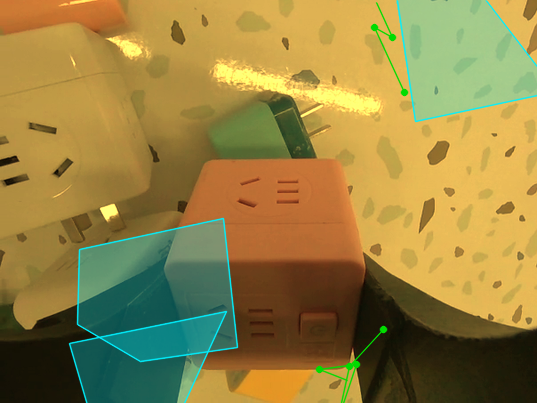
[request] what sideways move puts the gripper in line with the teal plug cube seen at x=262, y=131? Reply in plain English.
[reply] 5 millimetres to the left, more or less.
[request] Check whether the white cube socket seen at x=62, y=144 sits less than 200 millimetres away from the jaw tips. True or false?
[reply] true
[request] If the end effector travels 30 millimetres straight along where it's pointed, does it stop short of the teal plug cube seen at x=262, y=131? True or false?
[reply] true
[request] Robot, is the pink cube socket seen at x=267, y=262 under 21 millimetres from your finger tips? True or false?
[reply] false
